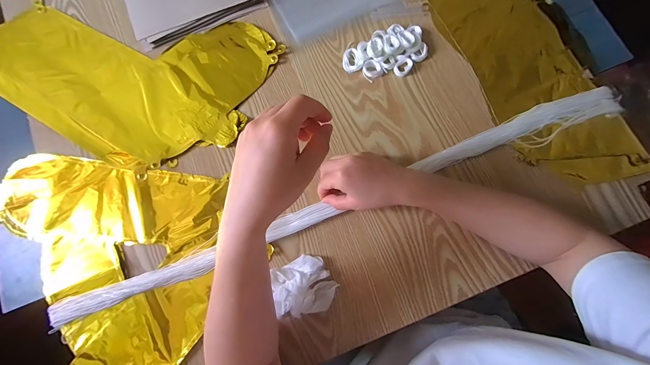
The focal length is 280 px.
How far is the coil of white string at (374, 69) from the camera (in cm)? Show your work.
Opposite edges: (366, 60), (377, 77)
True span: about 3.0 cm
Apparent span = sqrt((377 - 366)^2 + (77 - 60)^2) = 20 px
Depth = focal length * true span / apparent span = 280 * 3.0 / 20 = 42.0 cm
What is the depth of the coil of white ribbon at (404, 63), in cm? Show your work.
Opposite edges: (407, 56), (397, 76)
True span: about 3.3 cm
Apparent span = sqrt((407 - 397)^2 + (76 - 56)^2) = 22 px
Depth = focal length * true span / apparent span = 280 * 3.3 / 22 = 42.0 cm
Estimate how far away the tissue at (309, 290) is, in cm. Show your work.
Opposite edges: (271, 285), (339, 285)
True span: about 8.7 cm
Apparent span = 339 - 271 = 68 px
Depth = focal length * true span / apparent span = 280 * 8.7 / 68 = 35.8 cm
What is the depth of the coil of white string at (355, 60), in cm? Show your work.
Opposite edges: (351, 47), (351, 73)
True span: about 3.9 cm
Apparent span = 73 - 47 = 26 px
Depth = focal length * true span / apparent span = 280 * 3.9 / 26 = 42.0 cm
